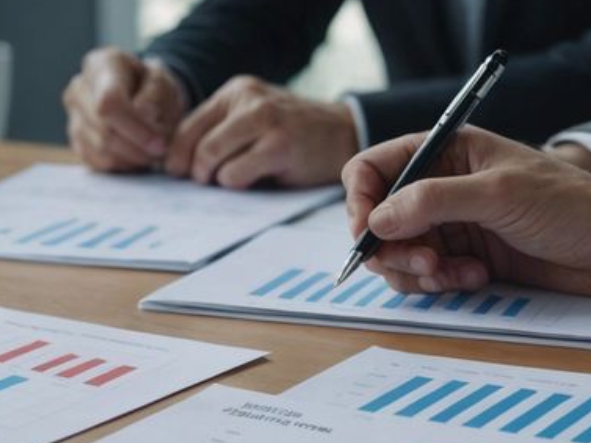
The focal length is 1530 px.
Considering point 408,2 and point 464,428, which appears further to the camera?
point 408,2

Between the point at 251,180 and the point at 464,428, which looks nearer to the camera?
the point at 464,428

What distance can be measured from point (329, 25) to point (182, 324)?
129 centimetres

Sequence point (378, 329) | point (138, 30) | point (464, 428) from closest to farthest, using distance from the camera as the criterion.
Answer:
point (464, 428) < point (378, 329) < point (138, 30)

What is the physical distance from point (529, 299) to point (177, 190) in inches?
21.1

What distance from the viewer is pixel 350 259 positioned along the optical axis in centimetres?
116

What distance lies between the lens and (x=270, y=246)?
130cm

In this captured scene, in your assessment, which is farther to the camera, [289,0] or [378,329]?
[289,0]

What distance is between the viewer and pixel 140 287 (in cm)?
119

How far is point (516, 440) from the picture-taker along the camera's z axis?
81cm

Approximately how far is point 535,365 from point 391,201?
0.19 meters

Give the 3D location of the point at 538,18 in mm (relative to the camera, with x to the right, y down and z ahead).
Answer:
(315, -265, 2035)

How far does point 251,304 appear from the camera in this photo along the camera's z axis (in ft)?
3.61

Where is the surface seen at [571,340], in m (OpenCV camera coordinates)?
(0.18, 0.08, 1.04)

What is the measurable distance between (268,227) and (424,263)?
296 mm

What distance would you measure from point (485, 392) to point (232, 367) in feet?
0.51

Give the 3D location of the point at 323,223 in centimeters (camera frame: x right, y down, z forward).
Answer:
(3, 0, 143)

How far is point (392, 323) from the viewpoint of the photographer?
3.51ft

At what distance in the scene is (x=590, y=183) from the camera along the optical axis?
1149 millimetres

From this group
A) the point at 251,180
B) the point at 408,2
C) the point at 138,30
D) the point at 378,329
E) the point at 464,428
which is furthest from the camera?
the point at 138,30

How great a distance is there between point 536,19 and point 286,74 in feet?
1.28

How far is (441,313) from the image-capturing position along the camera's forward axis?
110 cm

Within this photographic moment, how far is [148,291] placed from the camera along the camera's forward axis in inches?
46.1
